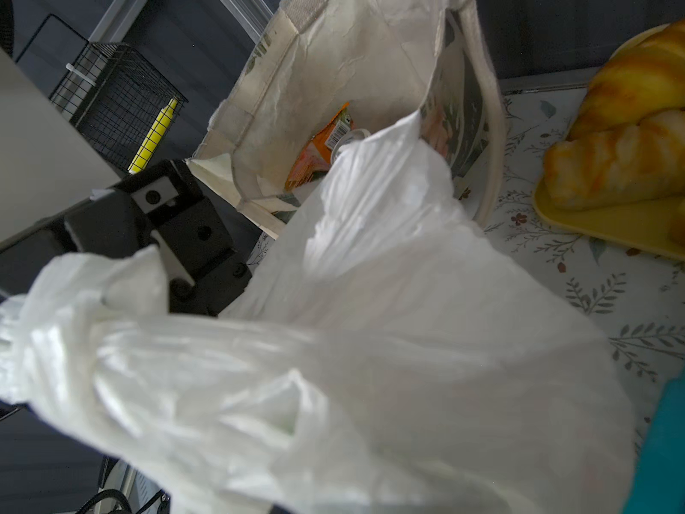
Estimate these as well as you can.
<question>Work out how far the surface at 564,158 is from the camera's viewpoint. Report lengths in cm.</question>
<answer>roughly 27.7 centimeters</answer>
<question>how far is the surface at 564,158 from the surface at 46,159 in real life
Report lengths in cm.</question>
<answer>roughly 36.4 centimeters</answer>
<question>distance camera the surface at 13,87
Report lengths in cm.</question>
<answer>roughly 8.7 centimeters</answer>
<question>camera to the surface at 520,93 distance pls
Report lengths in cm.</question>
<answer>roughly 39.1 centimeters</answer>
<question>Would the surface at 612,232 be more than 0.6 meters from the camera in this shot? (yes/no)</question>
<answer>no</answer>
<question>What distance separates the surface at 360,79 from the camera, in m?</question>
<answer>roughly 0.370 meters</answer>
